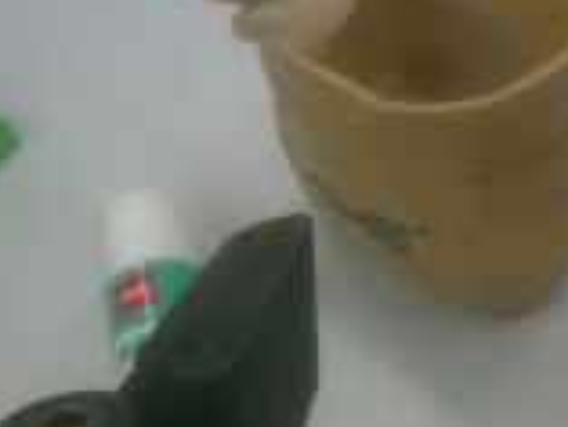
I want to know how far the point at [179, 1] is from the point at [189, 323]. [cm]
24.9 cm

Which of these two is further from the camera: the point at [374, 222], the point at [128, 85]?
The point at [128, 85]

please estimate depth for the point at [367, 255]
[cm]
19.7 cm

The point at [284, 280] or the point at [179, 1]: which one is farther away from the camera?
The point at [179, 1]

Under 30 cm from the camera, the point at [555, 146]?
Yes

Estimate the distance between the camera and the point at [189, 323]. [cm]
7.9 cm

How far does the point at [555, 146] sit from the point at [374, 222] in cm?
4.7 cm

